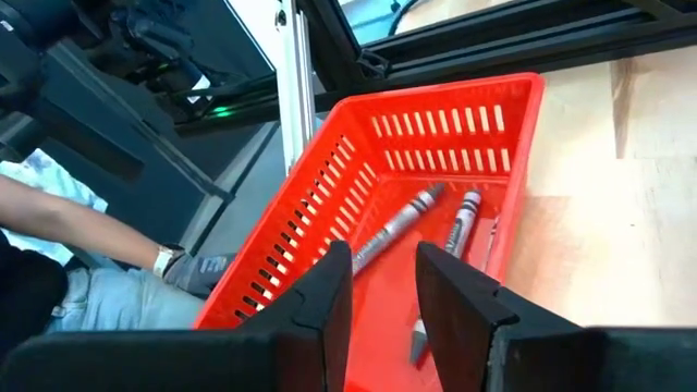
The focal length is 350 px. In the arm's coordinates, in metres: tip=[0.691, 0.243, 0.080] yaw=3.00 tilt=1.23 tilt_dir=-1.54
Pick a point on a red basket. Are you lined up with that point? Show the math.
Red basket: at (435, 96)
Spot straight below the gripper: (450, 346)
Error right in the picture ≈ 0.029 m (measured parallel to the ground, though from here the point appears left of the landing spot)
Error up in the picture ≈ 0.100 m
Picture right, in the arm's axes = (cos(yaw), sin(yaw)) = (cos(3.00), sin(3.00)) = (-0.990, 0.141)
Picture up, in the arm's axes = (-sin(yaw), cos(yaw)) = (-0.141, -0.990)
Move = error right · picture right + error up · picture up = 0.029 · (-0.990, 0.141) + 0.100 · (-0.141, -0.990) = (-0.043, -0.095) m
New position = tip + move = (0.691, 0.243) + (-0.043, -0.095) = (0.648, 0.148) m
Distance to move = √((-0.043)² + (-0.095)²) = 0.104 m
Lined up (within 0.02 m)? 0.104 ≥ 0.02, so no
